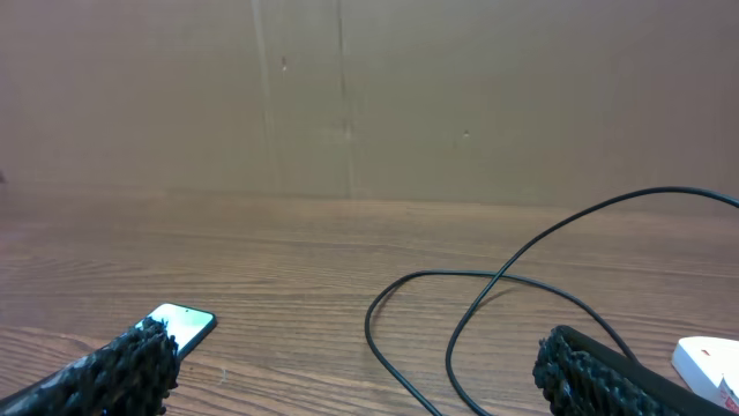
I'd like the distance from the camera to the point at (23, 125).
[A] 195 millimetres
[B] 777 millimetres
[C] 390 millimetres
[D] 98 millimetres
[B] 777 millimetres
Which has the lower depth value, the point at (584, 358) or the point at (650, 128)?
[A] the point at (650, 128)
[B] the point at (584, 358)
[B] the point at (584, 358)
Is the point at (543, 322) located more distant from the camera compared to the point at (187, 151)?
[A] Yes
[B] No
[B] No
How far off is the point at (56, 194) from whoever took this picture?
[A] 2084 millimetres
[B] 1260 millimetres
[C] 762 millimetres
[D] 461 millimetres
[C] 762 millimetres
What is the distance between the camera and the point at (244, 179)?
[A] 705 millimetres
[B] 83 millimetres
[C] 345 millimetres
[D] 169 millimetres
[A] 705 millimetres
